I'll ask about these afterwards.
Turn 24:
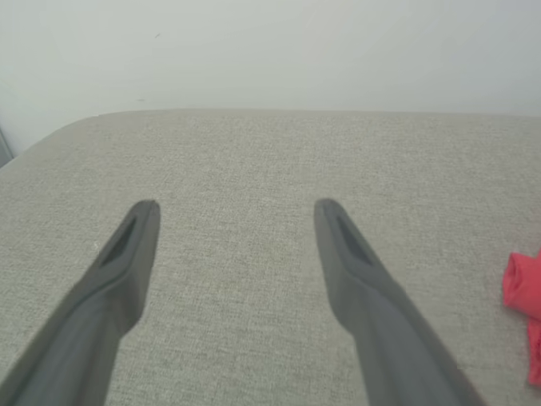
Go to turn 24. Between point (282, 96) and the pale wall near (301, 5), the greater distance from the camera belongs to point (282, 96).
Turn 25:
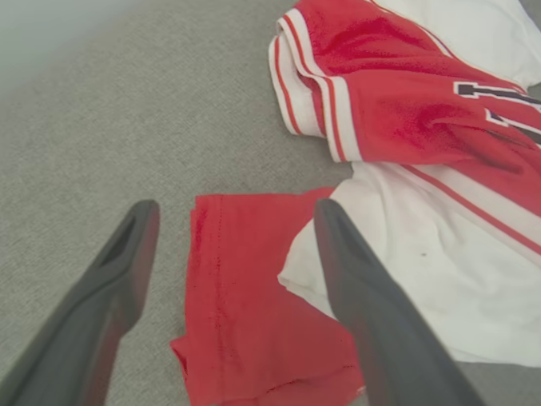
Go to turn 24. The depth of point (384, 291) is 76 mm.
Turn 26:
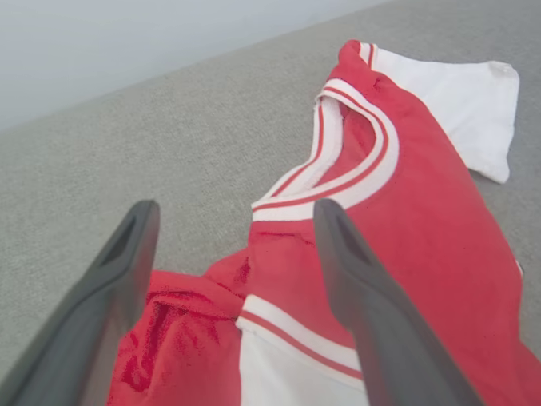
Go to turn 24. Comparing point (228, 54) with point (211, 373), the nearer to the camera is point (211, 373).
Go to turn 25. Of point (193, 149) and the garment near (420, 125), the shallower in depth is the garment near (420, 125).
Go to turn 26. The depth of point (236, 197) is 290 mm.
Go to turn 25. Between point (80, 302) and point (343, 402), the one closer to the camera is point (80, 302).
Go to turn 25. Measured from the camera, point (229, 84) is 298 mm away.
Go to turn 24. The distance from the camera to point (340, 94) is 619 mm.
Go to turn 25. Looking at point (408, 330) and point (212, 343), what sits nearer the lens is point (408, 330).
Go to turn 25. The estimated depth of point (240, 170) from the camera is 268 mm.
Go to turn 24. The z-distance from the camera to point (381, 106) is 618 mm.
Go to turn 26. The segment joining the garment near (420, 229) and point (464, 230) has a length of 25 mm.
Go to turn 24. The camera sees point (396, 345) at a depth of 67 mm.
